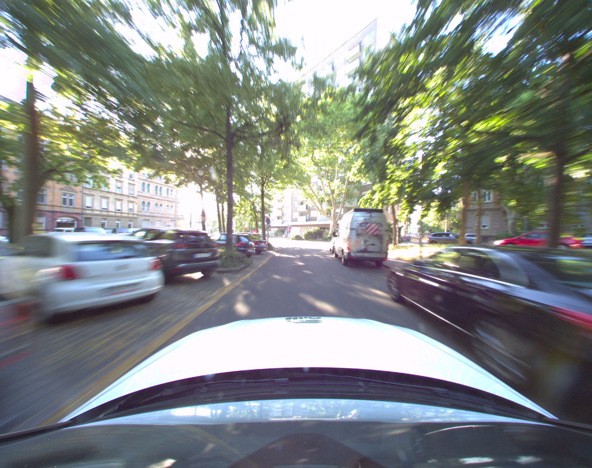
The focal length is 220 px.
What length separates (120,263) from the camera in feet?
13.0

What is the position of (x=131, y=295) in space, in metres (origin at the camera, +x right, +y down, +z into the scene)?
(-3.11, 1.15, 4.10)

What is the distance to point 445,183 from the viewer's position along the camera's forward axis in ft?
18.9

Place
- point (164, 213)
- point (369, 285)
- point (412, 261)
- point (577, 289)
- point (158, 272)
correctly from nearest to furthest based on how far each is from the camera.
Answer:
1. point (577, 289)
2. point (412, 261)
3. point (158, 272)
4. point (369, 285)
5. point (164, 213)

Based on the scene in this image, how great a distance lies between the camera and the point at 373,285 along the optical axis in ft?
21.9

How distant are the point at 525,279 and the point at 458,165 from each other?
4773 millimetres

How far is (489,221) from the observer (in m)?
29.9

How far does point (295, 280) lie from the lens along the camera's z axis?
24.1ft

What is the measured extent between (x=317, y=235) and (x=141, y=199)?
3976 centimetres

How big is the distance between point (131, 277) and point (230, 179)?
21.8 feet

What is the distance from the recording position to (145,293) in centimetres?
426

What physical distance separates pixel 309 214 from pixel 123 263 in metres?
51.3

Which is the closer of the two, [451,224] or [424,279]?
[424,279]

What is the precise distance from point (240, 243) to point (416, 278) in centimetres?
1025

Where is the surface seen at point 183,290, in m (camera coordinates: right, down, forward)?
(-3.08, 1.50, 5.87)

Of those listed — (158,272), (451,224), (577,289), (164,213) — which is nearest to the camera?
(577,289)

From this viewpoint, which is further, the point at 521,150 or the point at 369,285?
the point at 369,285

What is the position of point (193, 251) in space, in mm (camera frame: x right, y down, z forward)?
(-3093, 533, 6437)

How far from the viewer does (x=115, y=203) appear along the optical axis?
43.1 meters

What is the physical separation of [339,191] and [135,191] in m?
43.2

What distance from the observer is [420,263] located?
4.28 meters

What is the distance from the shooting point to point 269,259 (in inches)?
529

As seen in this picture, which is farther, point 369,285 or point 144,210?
point 144,210
